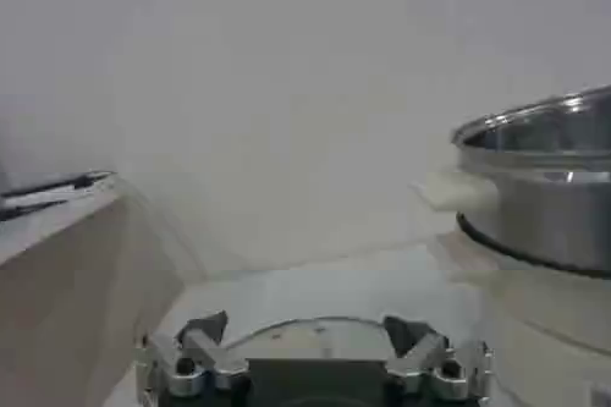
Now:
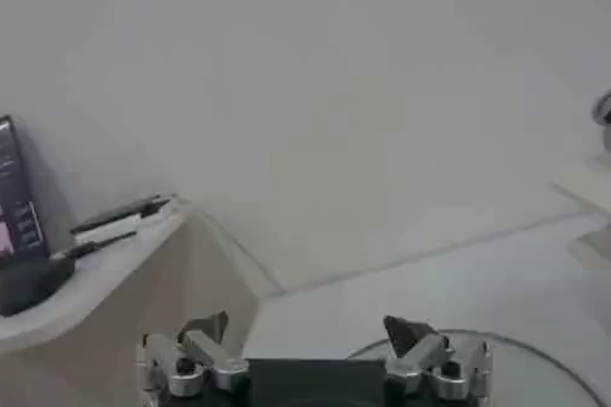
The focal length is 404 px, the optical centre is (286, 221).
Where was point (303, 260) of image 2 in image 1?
[229, 249]
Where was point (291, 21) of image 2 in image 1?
[238, 25]
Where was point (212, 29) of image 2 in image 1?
[164, 21]
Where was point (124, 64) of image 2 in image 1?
[75, 40]
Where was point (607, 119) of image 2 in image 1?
[467, 143]
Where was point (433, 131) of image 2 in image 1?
[355, 143]
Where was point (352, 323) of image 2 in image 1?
[261, 308]
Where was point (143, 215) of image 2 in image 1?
[76, 187]
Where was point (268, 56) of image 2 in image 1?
[214, 54]
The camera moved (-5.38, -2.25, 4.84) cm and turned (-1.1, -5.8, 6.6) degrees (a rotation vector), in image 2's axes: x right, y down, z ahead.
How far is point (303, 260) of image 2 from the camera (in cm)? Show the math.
Same point in image 1: (229, 249)
Lens distortion: small
Corrected for the turn = (229, 249) rotated by (1.1, 5.8, -6.6) degrees = (273, 245)
Shift in x = 273 − 303 = -30 px
Pixels from centre = 273 − 286 = -13 px
Depth = (focal length × move right − pixels from centre × move ahead) ÷ shift = (404 × (-5.38) − (-13) × 4.84) ÷ (-30) = (-2173.52 − (-62.92)) ÷ (-30) = -2110.6 ÷ (-30) = 70.4 cm
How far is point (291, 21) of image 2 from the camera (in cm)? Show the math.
Same point in image 1: (238, 25)
Lens distortion: small
Corrected for the turn = (238, 25) rotated by (1.1, 5.8, -6.6) degrees = (256, 22)
Shift in x = 256 − 291 = -35 px
Pixels from centre = 256 − 286 = -30 px
Depth = (focal length × move right − pixels from centre × move ahead) ÷ shift = (404 × (-5.38) − (-30) × 4.84) ÷ (-35) = (-2173.52 − (-145.2)) ÷ (-35) = -2028.32 ÷ (-35) = 58.0 cm
